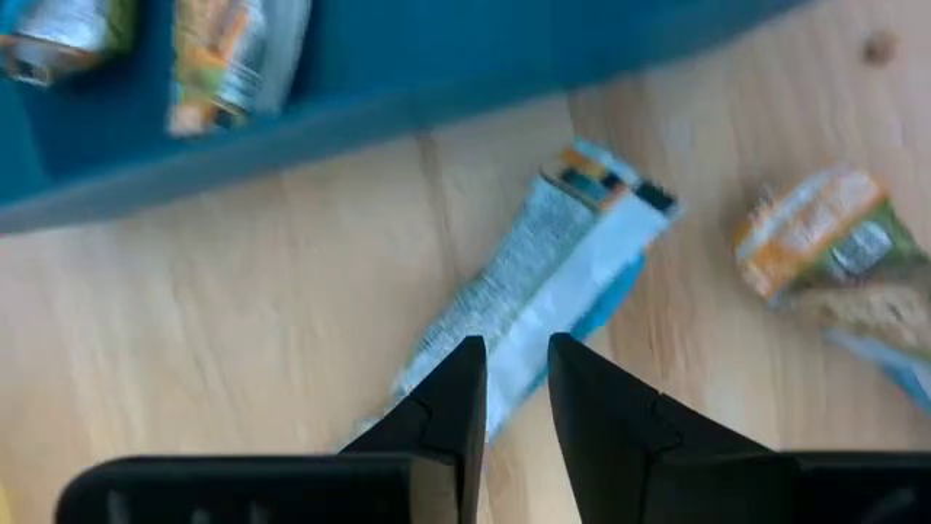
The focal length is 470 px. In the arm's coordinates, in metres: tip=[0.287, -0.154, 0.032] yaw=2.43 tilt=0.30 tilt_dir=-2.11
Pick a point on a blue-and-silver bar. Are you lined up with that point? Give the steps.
Blue-and-silver bar: at (541, 291)
Spot straight below the gripper: (511, 334)
Error right in the picture ≈ 0.008 m
Error up in the picture ≈ 0.012 m
Picture right, in the arm's axes = (cos(yaw), sin(yaw)) = (cos(2.43), sin(2.43)) = (-0.757, 0.653)
Picture up, in the arm's axes = (-sin(yaw), cos(yaw)) = (-0.653, -0.757)
Move = error right · picture right + error up · picture up = 0.008 · (-0.757, 0.653) + 0.012 · (-0.653, -0.757) = (-0.014, -0.004) m
New position = tip + move = (0.287, -0.154) + (-0.014, -0.004) = (0.273, -0.158) m
Length of the move = √((-0.014)² + (-0.004)²) = 0.015 m
Lined up (within 0.02 m)? 0.015 < 0.02, so yes
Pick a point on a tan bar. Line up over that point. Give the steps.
Tan bar: at (879, 313)
Spot straight below the gripper: (511, 334)
Error right in the picture ≈ 0.088 m
Error up in the picture ≈ 0.007 m
Picture right, in the arm's axes = (cos(yaw), sin(yaw)) = (cos(2.43), sin(2.43)) = (-0.757, 0.653)
Picture up, in the arm's axes = (-sin(yaw), cos(yaw)) = (-0.653, -0.757)
Move = error right · picture right + error up · picture up = 0.088 · (-0.757, 0.653) + 0.007 · (-0.653, -0.757) = (-0.071, 0.052) m
New position = tip + move = (0.287, -0.154) + (-0.071, 0.052) = (0.216, -0.102) m
Length of the move = √((-0.071)² + 0.052²) = 0.088 m
Lined up to begin with (within 0.02 m)? 0.088 ≥ 0.02, so no
